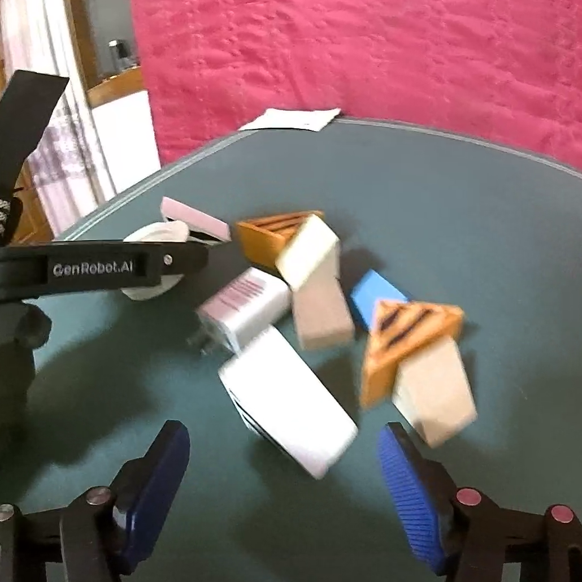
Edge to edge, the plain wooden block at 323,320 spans 0.028m.
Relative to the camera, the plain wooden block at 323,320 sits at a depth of 0.173m.
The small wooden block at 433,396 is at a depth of 0.133m.
